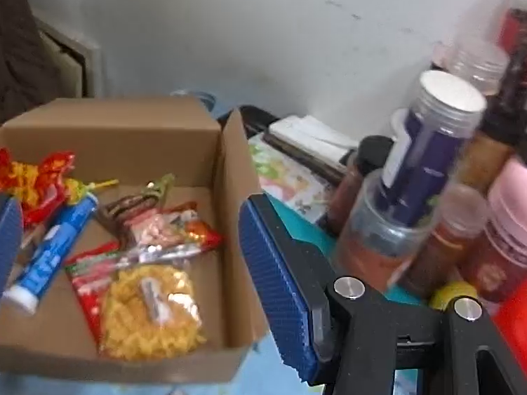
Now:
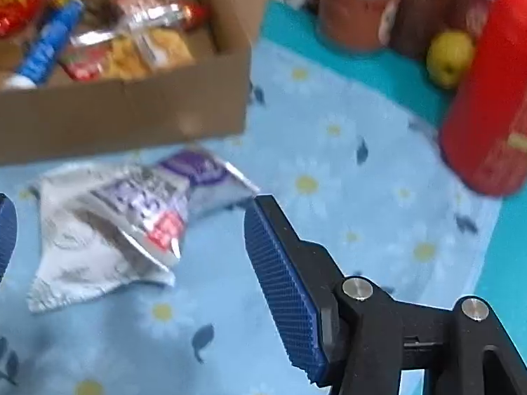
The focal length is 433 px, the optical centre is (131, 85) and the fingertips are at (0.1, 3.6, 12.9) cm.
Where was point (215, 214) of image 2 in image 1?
out of view
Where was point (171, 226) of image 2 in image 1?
out of view
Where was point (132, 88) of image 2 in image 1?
[130, 365]
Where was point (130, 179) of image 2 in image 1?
out of view
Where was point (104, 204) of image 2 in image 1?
out of view
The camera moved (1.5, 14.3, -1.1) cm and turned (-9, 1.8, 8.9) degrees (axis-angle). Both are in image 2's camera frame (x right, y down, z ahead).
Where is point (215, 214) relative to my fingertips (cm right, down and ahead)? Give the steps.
Match in image 1: out of view, so can't triangulate
Depth by eye ≈ 28.3 cm
Right of the camera ≈ 5.7 cm
Down from the camera ≈ 8.8 cm
From the fingertips = (right, down, depth) - fingertips = (5.7, 8.8, 28.3) - (0.1, 3.6, 12.9) = (5.6, 5.2, 15.4) cm
Between the fingers? no
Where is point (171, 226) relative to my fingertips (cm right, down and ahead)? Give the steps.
Match in image 1: out of view, so can't triangulate
Depth by eye ≈ 22.9 cm
Right of the camera ≈ 2.2 cm
Down from the camera ≈ 7.7 cm
From the fingertips = (right, down, depth) - fingertips = (2.2, 7.7, 22.9) - (0.1, 3.6, 12.9) = (2.1, 4.1, 10.0) cm
Between the fingers? no
